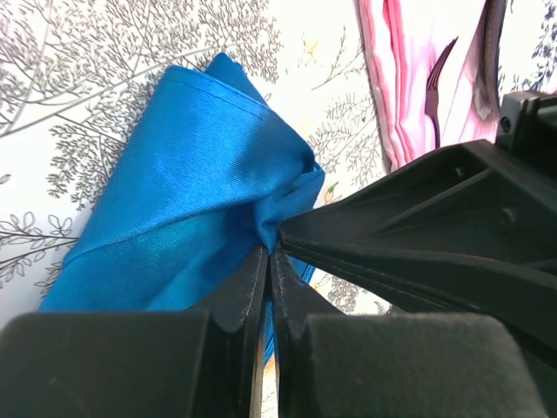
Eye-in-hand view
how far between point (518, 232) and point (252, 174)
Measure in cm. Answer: Approximately 9.1 cm.
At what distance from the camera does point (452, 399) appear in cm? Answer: Approximately 2.8 cm.
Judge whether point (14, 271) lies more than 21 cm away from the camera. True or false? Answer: False.
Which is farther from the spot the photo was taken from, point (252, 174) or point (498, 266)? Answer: Point (252, 174).
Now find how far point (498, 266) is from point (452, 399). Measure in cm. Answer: Approximately 7.3 cm.
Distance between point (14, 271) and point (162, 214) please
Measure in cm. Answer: Approximately 5.6 cm.
